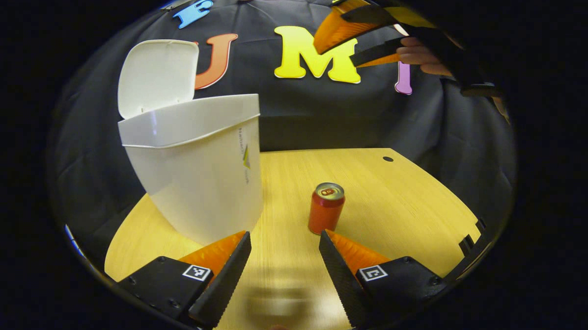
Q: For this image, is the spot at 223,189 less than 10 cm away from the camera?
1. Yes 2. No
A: 2
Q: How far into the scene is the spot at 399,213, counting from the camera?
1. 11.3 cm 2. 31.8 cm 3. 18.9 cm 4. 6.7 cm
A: 2
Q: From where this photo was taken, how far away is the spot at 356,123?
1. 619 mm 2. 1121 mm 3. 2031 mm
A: 1
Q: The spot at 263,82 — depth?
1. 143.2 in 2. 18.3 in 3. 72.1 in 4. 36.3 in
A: 2
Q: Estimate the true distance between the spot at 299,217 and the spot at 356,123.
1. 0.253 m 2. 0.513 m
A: 2
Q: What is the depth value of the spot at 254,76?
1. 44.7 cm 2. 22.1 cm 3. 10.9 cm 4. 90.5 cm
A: 1
